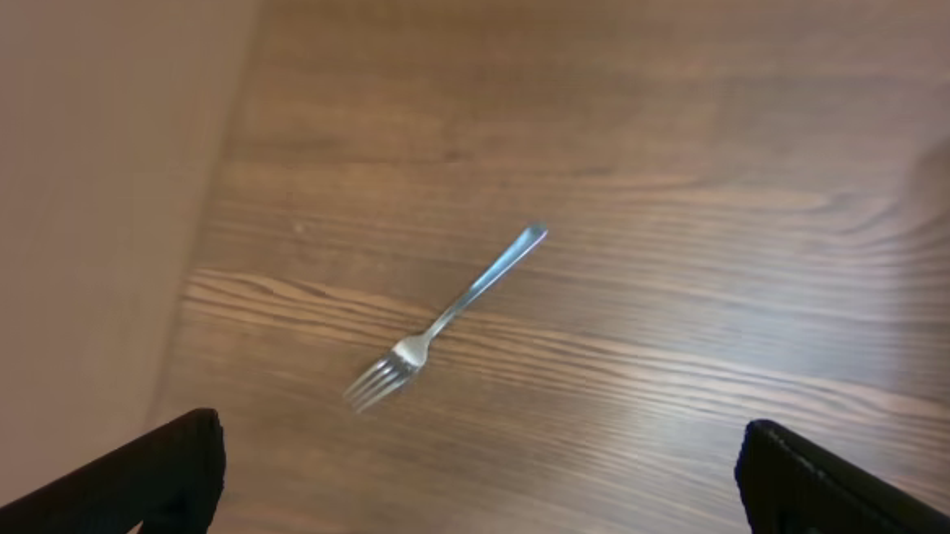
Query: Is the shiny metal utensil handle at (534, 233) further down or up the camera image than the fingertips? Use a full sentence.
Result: The shiny metal utensil handle at (534, 233) is further up in the camera image.
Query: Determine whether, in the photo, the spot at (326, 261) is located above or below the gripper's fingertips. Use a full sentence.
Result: The spot at (326, 261) appears above the gripper's fingertips in the photo.
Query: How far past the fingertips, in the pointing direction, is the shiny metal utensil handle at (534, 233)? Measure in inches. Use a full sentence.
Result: In the gripper's forward direction, the gap from the tips to the shiny metal utensil handle at (534, 233) measures 11.0 in.
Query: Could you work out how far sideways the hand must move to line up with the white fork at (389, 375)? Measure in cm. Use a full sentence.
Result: Lining my fingers up with the white fork at (389, 375) takes a sideways move of 6.8 cm to the left.
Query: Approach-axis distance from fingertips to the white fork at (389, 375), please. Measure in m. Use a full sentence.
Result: Measured along the approach axis, the fingertips are short of the white fork at (389, 375) by 0.235 m.
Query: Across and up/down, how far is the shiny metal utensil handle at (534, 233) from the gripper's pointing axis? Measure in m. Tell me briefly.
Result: It's 0.037 m to the right and 0.088 m down.
